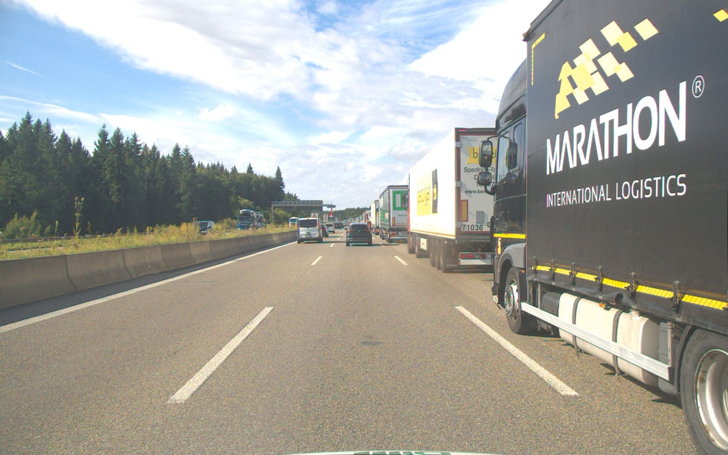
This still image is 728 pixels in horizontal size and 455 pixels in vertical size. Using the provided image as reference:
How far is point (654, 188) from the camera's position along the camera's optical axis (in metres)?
4.56

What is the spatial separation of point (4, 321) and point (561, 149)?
864 cm

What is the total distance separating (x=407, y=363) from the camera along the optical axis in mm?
6800

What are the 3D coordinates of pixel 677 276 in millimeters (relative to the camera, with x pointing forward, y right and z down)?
(4443, 2233, 369)

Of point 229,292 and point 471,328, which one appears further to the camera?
point 229,292

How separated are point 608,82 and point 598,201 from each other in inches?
40.5

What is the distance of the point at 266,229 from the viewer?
47949mm

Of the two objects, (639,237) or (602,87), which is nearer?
(639,237)

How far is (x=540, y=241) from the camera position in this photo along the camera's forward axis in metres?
7.30

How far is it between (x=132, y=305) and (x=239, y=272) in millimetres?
7837

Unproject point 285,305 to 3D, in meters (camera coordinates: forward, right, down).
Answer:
(11.66, -1.61, 1.48)

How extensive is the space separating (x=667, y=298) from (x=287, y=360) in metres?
4.05

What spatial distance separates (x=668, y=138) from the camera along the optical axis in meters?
4.40

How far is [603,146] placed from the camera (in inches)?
220

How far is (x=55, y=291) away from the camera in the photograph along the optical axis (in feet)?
42.6

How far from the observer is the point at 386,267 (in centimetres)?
2113

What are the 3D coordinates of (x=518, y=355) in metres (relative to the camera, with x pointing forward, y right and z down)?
(7.16, 1.74, 1.47)

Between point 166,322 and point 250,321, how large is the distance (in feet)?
4.36

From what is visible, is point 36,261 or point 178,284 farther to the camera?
point 178,284

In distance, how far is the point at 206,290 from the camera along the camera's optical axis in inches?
559

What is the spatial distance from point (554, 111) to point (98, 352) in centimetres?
591

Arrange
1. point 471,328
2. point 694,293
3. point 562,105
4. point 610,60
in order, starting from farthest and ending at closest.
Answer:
point 471,328, point 562,105, point 610,60, point 694,293

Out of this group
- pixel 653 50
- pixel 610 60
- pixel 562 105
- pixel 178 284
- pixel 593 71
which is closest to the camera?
pixel 653 50
